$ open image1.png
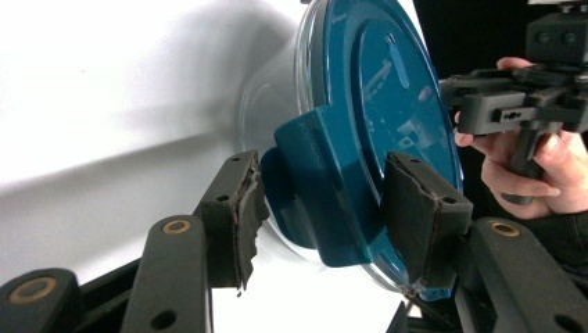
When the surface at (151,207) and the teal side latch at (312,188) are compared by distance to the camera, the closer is the teal side latch at (312,188).
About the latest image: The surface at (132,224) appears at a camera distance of 107 millimetres.
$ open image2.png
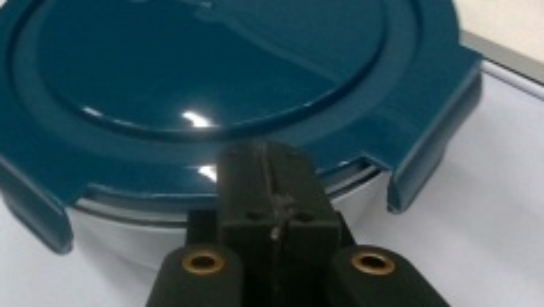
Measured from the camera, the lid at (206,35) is 150 millimetres away.
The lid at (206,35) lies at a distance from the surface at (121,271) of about 87 millimetres.
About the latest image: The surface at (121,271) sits 171 millimetres from the camera.
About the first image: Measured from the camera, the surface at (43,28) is 99 millimetres away.
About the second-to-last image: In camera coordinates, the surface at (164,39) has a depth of 131 millimetres.
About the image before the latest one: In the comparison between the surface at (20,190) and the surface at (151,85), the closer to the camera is the surface at (20,190).
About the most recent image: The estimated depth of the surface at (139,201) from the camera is 98 millimetres.
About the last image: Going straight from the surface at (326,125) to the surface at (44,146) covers 65 millimetres.
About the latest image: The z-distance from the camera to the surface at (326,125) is 117 millimetres.
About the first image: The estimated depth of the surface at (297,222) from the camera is 107 millimetres.
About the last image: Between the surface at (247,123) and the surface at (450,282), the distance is 96 millimetres.
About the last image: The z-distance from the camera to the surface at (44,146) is 111 millimetres.
